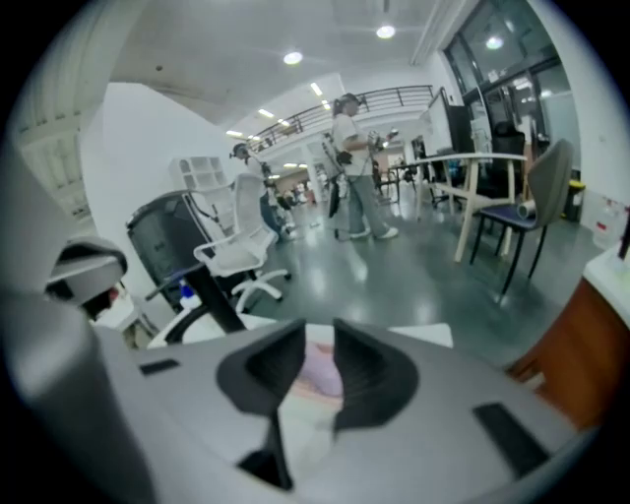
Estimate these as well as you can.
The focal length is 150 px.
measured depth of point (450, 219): 151 centimeters
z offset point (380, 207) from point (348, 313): 190 centimeters
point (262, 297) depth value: 110 centimeters
